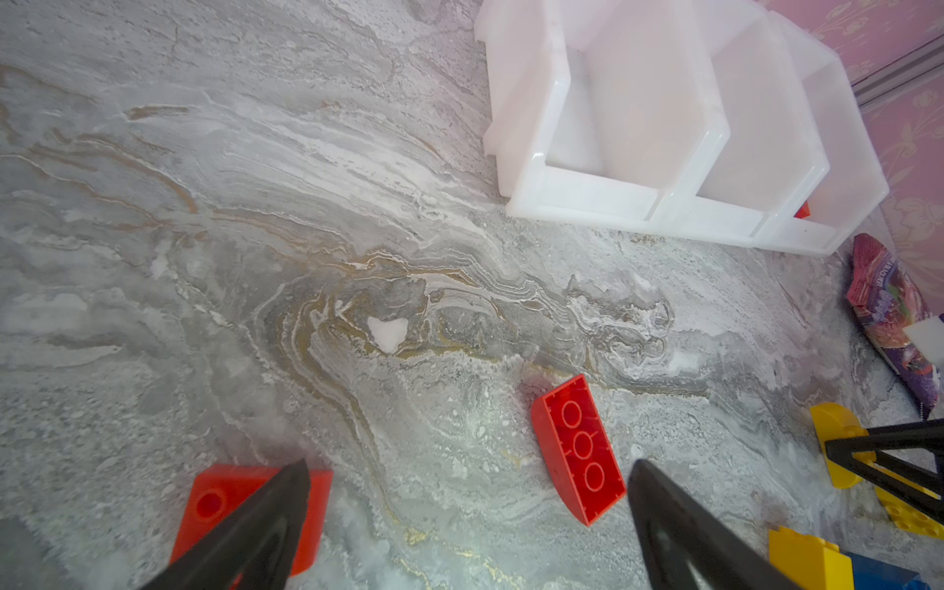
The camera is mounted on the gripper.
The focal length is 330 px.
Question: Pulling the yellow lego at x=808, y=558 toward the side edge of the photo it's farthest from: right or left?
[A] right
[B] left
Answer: B

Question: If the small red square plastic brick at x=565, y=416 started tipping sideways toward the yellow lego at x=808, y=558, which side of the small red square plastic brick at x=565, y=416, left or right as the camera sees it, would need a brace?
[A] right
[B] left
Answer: A

